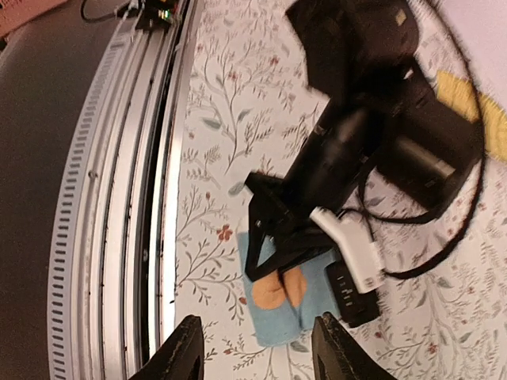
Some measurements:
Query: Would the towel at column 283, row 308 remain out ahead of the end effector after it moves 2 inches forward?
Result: Yes.
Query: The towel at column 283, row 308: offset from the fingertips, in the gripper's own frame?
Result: Shift 2.9 centimeters right, 13.1 centimeters down and 11.6 centimeters forward.
